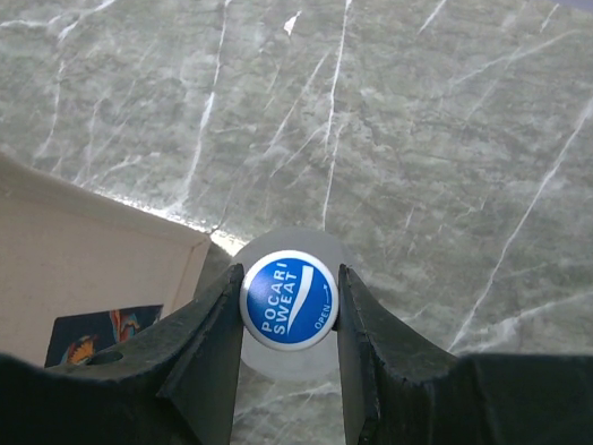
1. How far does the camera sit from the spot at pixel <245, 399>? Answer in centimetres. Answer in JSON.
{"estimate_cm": 32.3}
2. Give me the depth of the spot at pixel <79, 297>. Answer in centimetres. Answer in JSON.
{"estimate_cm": 19.1}
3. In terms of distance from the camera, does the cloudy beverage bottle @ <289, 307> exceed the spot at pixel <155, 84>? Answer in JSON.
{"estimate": false}
